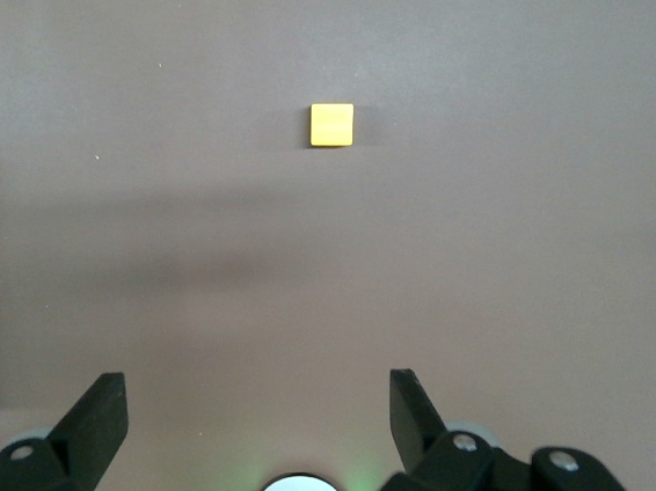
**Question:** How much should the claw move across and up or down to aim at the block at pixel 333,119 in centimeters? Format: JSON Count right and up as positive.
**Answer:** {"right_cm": 6.9, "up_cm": 12.9}

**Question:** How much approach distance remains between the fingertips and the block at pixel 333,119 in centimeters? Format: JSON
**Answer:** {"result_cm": 39.2}

